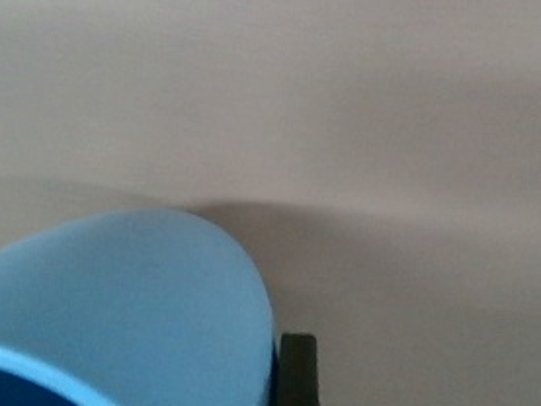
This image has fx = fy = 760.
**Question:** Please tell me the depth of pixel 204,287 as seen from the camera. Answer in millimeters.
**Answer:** 146

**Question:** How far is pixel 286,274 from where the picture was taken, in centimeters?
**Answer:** 20.8

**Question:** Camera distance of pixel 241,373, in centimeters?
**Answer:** 13.1

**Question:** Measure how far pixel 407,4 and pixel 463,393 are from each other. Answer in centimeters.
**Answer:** 10.5

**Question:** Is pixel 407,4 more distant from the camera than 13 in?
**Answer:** no

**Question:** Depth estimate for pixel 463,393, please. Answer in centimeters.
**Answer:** 20.8

